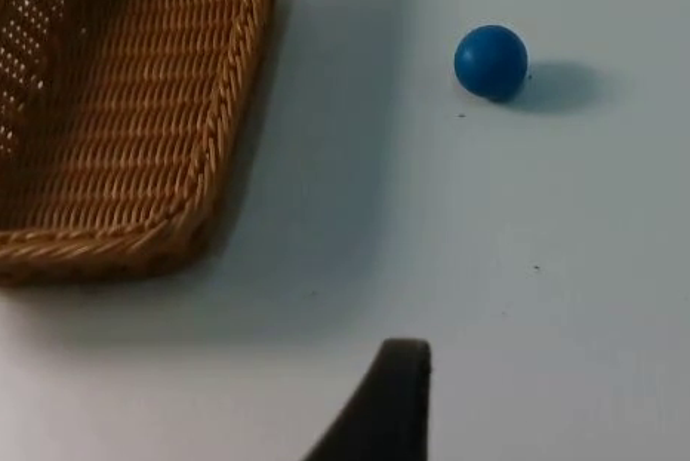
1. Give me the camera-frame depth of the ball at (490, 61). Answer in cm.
Somewhere near 51.1 centimetres.
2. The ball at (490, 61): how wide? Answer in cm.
I'd estimate 4.4 centimetres.
